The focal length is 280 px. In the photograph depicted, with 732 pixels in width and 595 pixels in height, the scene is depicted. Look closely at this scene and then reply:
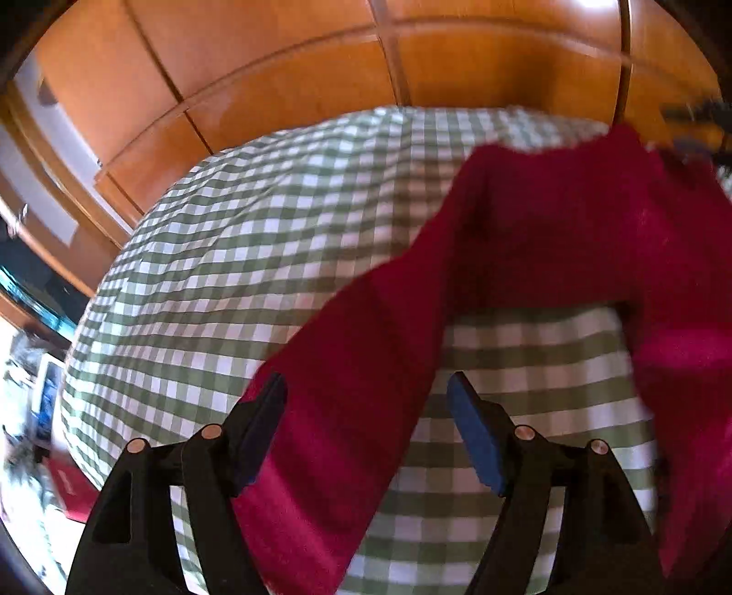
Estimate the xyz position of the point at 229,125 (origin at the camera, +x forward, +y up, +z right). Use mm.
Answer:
(419, 354, -264)

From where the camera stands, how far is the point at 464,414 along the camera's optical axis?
0.297ft

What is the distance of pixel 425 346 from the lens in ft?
0.48

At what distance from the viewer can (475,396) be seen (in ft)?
0.30

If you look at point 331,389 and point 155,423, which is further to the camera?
point 155,423

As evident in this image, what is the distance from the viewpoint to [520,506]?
43mm

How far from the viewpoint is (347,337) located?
15.2 centimetres

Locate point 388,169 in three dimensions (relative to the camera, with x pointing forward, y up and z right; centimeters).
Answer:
(27.4, 14.6, 2.5)

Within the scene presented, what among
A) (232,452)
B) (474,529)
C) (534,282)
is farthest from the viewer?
(534,282)

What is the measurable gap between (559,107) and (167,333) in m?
0.64

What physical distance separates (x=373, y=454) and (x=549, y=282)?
5.79 inches

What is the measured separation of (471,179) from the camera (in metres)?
0.19

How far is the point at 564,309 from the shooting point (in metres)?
0.15

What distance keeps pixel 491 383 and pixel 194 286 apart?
0.952 feet

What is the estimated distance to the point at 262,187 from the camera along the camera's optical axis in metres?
0.31

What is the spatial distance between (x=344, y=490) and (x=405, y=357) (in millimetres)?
75

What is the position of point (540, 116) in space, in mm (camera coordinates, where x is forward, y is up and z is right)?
(267, 266, 245)

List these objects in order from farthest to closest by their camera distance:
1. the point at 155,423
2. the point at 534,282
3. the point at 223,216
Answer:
the point at 223,216
the point at 155,423
the point at 534,282

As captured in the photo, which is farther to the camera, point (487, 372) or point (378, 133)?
point (378, 133)

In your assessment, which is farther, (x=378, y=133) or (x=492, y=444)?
(x=378, y=133)

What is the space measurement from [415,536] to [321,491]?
65mm

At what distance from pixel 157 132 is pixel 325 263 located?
59.1cm

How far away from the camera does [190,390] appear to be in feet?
0.67
